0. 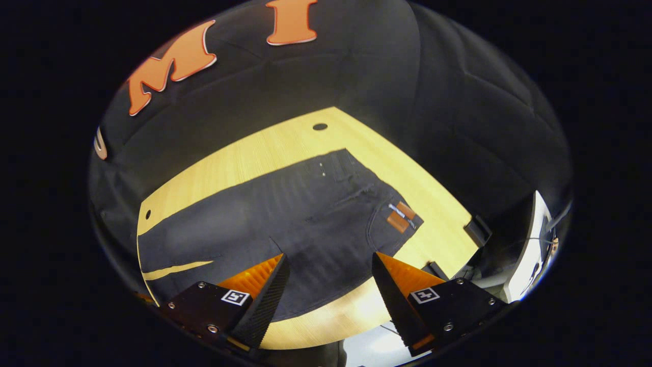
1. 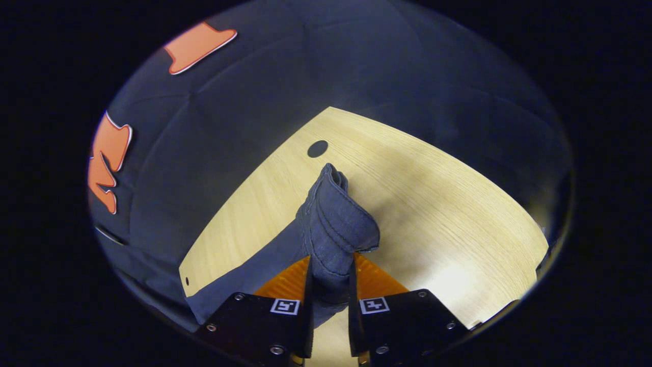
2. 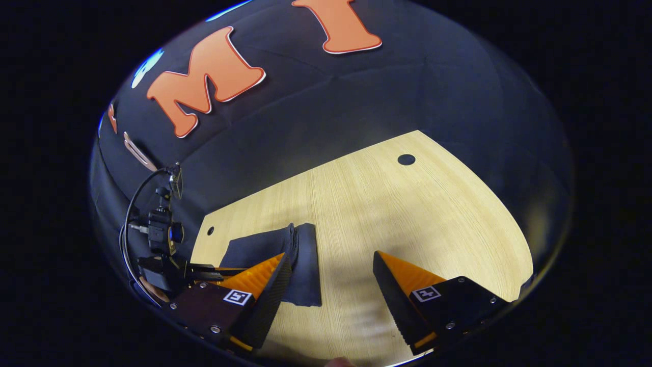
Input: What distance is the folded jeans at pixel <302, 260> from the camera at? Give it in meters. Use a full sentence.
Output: The depth of the folded jeans at pixel <302, 260> is 0.326 m.
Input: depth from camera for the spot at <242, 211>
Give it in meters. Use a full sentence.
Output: Measured from the camera, the spot at <242, 211> is 0.609 m away.
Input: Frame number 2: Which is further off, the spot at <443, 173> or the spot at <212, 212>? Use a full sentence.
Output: Looking at the spot at <443, 173> and the spot at <212, 212>, the one further back is the spot at <212, 212>.
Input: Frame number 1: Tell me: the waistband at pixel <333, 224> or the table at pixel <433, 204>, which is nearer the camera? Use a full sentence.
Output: Of the waistband at pixel <333, 224> and the table at pixel <433, 204>, nearest the camera position is the waistband.
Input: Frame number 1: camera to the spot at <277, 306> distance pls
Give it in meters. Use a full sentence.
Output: Judging by eye, the spot at <277, 306> is 0.061 m from the camera.
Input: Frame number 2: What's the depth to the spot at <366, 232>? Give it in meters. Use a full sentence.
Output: In camera coordinates, the spot at <366, 232> has a depth of 0.344 m.
